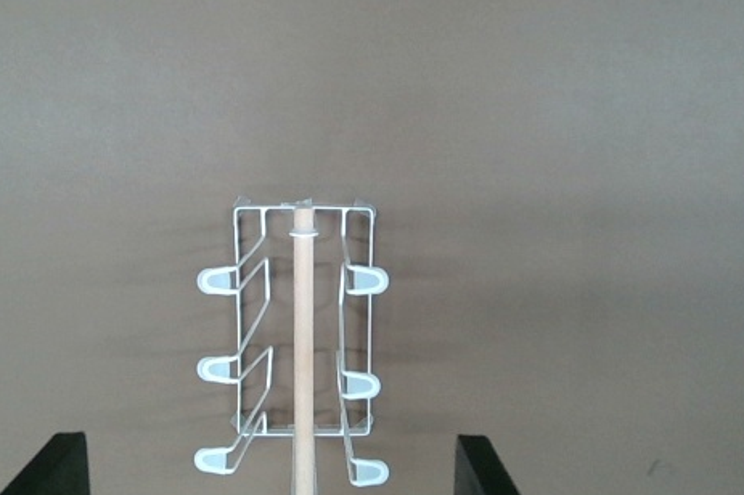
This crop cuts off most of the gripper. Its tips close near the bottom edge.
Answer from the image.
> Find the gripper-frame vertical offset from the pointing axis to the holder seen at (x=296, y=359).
Down: 48 mm
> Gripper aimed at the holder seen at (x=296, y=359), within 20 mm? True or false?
False
